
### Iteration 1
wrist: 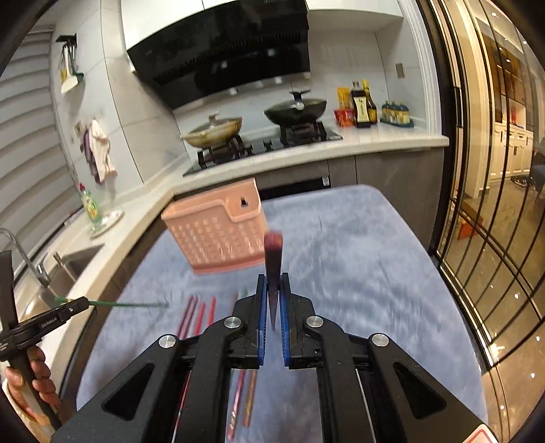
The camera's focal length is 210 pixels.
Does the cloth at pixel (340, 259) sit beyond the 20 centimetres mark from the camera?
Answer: Yes.
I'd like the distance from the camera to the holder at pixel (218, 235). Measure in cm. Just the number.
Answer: 36.4
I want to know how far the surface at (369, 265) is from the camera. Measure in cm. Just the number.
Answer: 32.1

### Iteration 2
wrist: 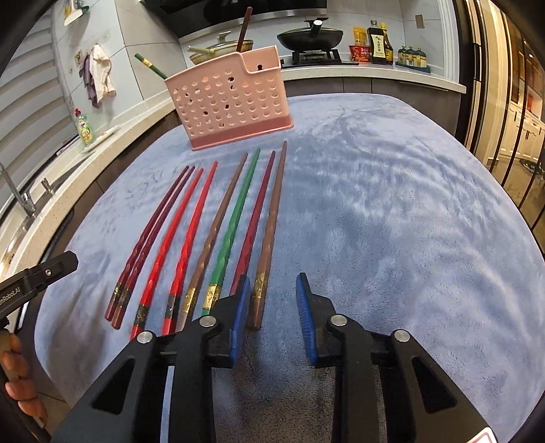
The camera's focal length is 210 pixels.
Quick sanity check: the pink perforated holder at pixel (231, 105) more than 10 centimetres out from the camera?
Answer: Yes.

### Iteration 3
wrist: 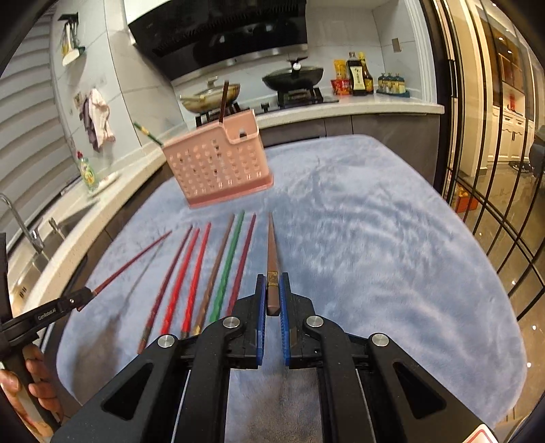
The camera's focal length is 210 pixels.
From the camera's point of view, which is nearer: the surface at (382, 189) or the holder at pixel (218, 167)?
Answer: surface at (382, 189)
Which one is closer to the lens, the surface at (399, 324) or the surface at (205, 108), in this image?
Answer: surface at (399, 324)
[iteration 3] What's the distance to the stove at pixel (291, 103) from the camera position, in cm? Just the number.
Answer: 86.6
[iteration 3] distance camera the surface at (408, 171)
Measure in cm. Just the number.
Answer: 33.0
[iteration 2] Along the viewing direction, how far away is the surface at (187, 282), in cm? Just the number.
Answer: 14.8
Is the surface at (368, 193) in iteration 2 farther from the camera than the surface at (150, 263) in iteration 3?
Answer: No.
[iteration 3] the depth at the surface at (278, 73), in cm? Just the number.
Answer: 77.9
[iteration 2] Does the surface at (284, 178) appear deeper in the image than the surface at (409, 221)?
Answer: Yes.
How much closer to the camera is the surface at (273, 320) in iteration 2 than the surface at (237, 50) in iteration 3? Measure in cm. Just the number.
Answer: 77.1
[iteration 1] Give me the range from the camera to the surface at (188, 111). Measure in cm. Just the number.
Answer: 114.0
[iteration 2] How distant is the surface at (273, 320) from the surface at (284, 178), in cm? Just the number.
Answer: 14.2
